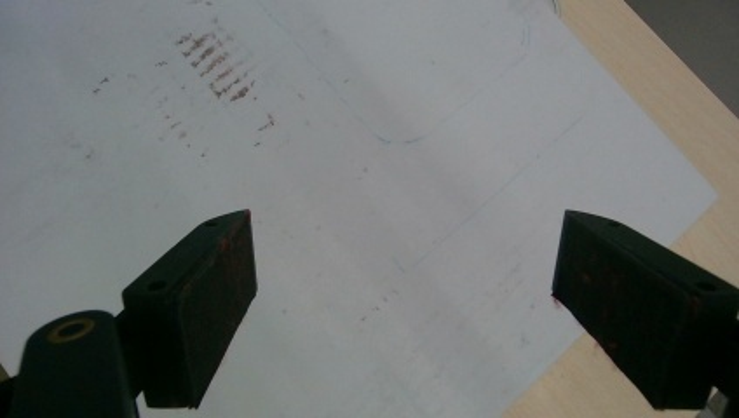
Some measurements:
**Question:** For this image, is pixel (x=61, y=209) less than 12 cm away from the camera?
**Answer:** no

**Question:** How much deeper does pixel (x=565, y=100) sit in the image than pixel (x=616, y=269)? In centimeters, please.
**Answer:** 23.3

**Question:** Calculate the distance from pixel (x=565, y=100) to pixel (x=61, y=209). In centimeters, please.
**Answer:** 38.5

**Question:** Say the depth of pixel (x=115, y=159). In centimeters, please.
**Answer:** 26.6

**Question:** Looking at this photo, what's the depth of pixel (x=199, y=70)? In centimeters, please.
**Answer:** 28.4

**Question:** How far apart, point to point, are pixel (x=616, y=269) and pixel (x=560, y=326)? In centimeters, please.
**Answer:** 23.1

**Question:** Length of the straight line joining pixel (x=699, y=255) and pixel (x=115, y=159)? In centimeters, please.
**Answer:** 45.5

